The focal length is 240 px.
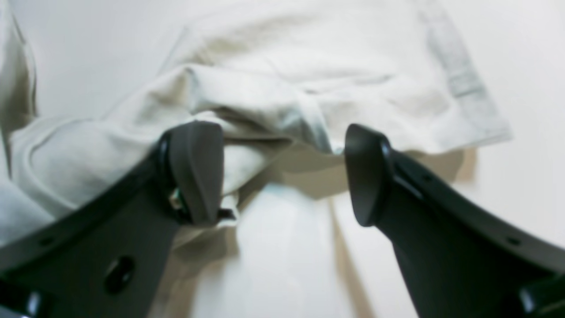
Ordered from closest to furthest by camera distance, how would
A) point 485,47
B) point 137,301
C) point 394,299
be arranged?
1. point 137,301
2. point 394,299
3. point 485,47

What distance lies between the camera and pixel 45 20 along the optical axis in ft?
0.67

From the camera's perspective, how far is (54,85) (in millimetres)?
187

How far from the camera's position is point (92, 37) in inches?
7.88

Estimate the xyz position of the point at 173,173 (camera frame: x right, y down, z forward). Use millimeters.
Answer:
(-37, 5, 81)

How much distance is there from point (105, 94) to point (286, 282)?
0.19 meters

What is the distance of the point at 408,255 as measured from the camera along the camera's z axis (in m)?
0.07

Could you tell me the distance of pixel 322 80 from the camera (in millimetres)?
155

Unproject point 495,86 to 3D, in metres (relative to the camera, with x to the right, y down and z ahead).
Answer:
(0.171, -0.058, 0.193)

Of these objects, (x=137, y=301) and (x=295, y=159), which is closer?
(x=137, y=301)

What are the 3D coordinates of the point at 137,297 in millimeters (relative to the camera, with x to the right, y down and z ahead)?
(-41, 39, 68)

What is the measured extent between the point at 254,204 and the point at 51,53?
0.21 metres

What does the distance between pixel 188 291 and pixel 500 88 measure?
0.899ft

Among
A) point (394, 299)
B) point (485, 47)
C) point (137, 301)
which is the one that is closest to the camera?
point (137, 301)

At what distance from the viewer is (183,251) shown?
6.15 inches

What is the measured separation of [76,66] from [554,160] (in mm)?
376

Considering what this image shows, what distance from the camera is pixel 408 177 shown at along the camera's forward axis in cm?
7.2

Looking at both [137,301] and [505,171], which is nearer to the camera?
[137,301]

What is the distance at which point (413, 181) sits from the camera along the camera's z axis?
70 millimetres

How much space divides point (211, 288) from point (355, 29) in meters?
0.22

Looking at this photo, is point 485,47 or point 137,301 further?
point 485,47

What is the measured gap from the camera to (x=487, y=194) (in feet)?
0.56

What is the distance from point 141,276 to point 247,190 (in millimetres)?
101
